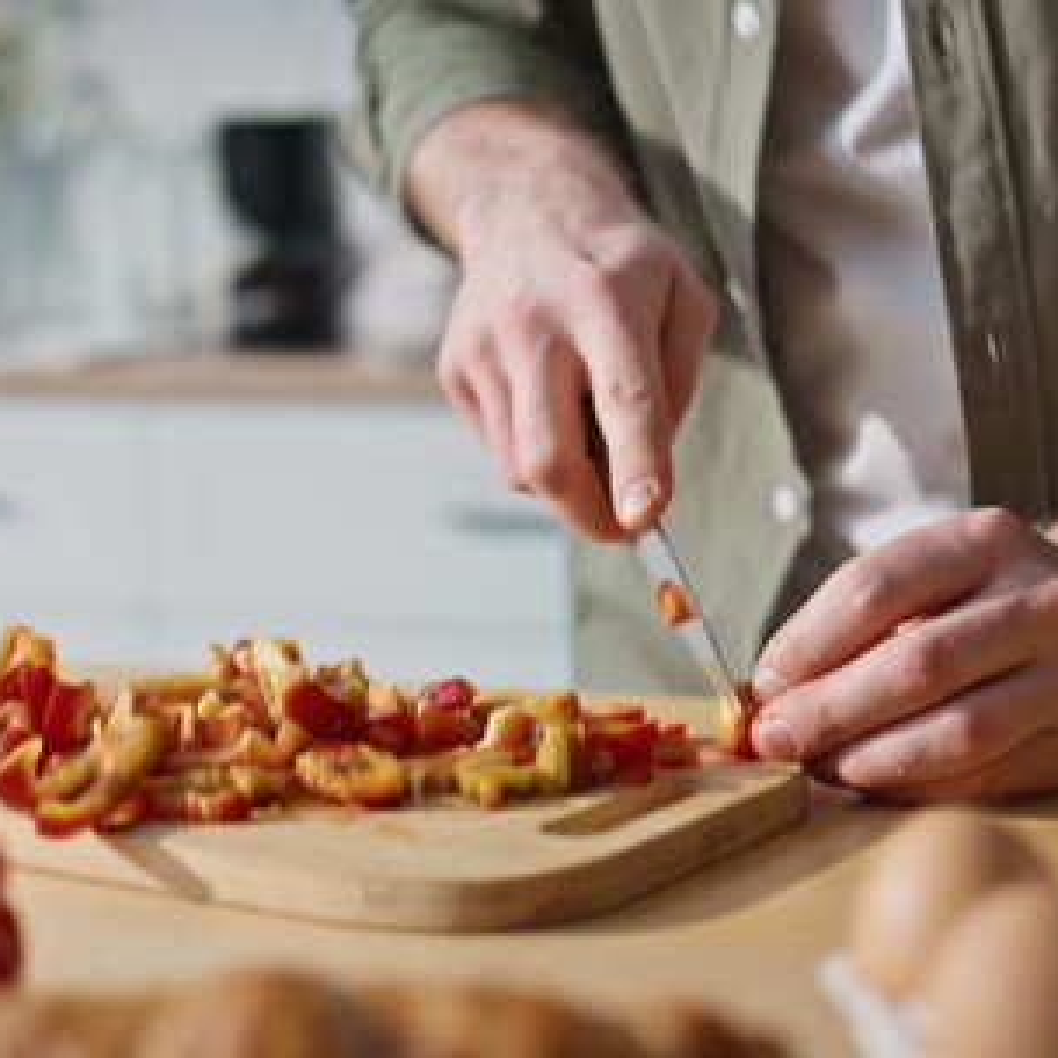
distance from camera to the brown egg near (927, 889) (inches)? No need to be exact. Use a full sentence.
Seen from the camera, the brown egg near (927, 889) lies at a depth of 34 inches.
